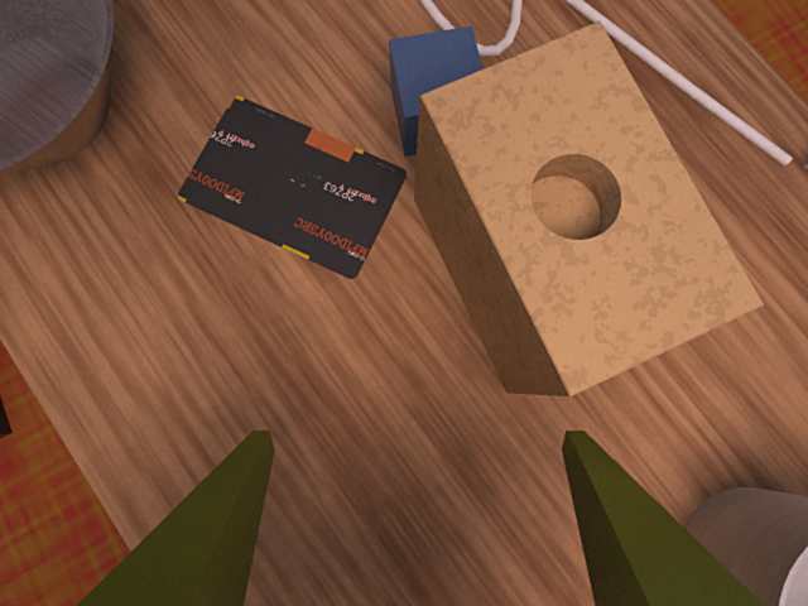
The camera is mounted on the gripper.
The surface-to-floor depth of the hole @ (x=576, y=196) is 1.4 centimetres.
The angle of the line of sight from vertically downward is 10 deg.
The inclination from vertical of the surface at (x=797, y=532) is 0 deg.
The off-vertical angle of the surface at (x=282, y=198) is 90 deg.
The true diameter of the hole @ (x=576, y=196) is 2.4 centimetres.
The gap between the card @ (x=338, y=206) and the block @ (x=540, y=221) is 0.7 centimetres.
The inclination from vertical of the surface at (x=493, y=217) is 89 deg.
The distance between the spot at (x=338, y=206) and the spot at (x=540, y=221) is 9.8 centimetres.
